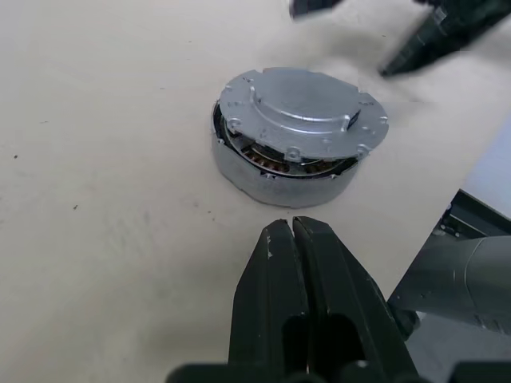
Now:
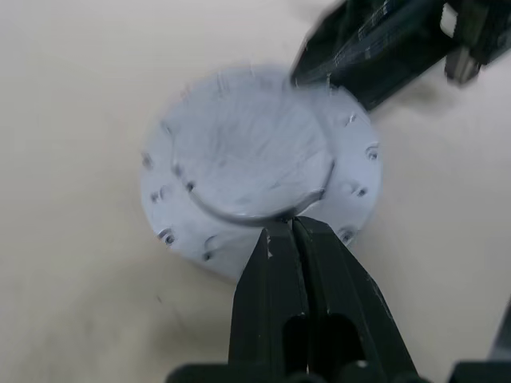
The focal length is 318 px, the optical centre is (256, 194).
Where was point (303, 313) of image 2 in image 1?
on the gripper
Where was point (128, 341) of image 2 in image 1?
[164, 219]
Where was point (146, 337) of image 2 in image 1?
[177, 219]
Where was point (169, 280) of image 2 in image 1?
[194, 187]
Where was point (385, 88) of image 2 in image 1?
moved
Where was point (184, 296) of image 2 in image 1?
[205, 197]
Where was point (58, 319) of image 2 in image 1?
[113, 203]
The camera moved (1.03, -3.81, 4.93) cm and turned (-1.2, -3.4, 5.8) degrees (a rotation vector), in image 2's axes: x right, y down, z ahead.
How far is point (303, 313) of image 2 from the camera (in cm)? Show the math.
Match in image 1: it moves with the camera, so can't triangulate
Depth ≈ 5.9 cm
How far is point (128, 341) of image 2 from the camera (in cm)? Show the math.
Match in image 1: (164, 219)
Lens distortion: small
With the camera's turn undone = (164, 219) rotated by (1.2, 3.4, -5.8) degrees = (187, 220)
Shift in y = 220 - 341 = -121 px
Pixels from centre = 220 - 194 = 26 px
Depth = (focal length · move down - pixels from centre · move ahead) / shift = (318 · (-3.81) - 26 · 4.93) / (-121) = (-1211.58 - 128.18) / (-121) = -1339.76 / (-121) = 11.1 cm
